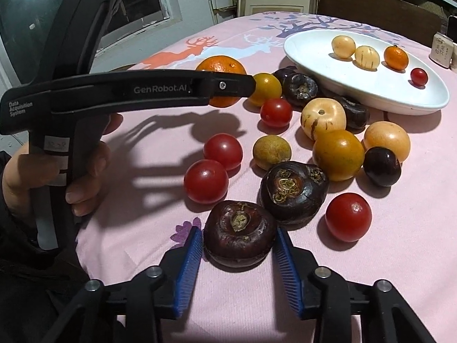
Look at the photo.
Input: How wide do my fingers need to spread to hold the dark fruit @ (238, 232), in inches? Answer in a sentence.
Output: The width of the dark fruit @ (238, 232) is 1.6 inches.
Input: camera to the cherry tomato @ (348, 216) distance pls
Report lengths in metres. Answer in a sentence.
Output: From the viewpoint of this photo, the cherry tomato @ (348, 216) is 0.106 metres away.
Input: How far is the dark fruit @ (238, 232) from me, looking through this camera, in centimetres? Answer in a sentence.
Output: Measured from the camera, the dark fruit @ (238, 232) is 11.3 centimetres away.
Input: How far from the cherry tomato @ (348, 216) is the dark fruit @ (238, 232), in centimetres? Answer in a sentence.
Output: Measured point to point, the dark fruit @ (238, 232) and the cherry tomato @ (348, 216) are 6.2 centimetres apart.
